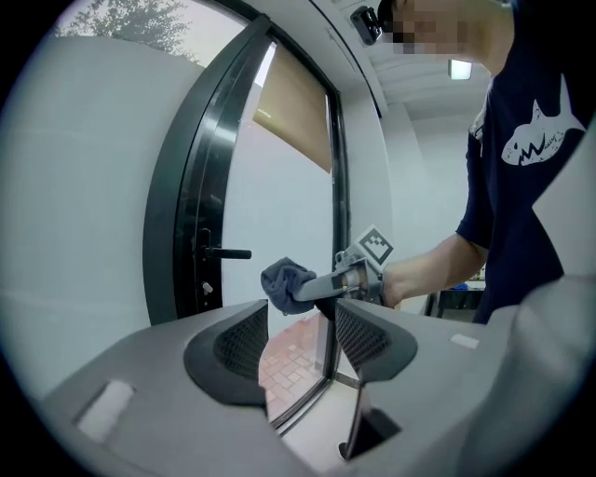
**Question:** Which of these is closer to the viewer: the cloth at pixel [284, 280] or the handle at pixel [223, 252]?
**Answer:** cloth

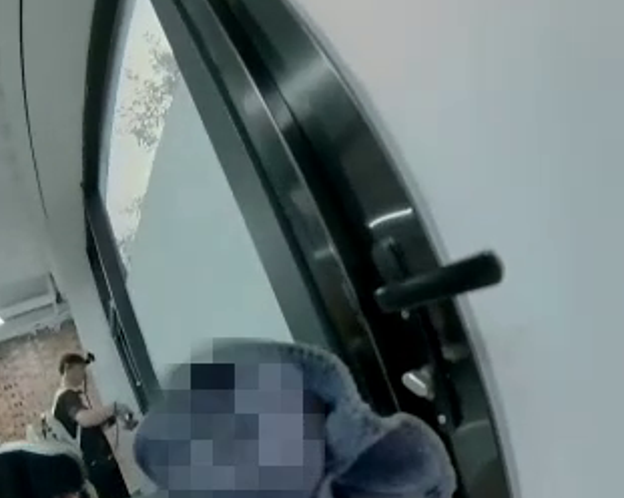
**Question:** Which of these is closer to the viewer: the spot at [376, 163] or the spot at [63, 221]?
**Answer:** spot at [376, 163]

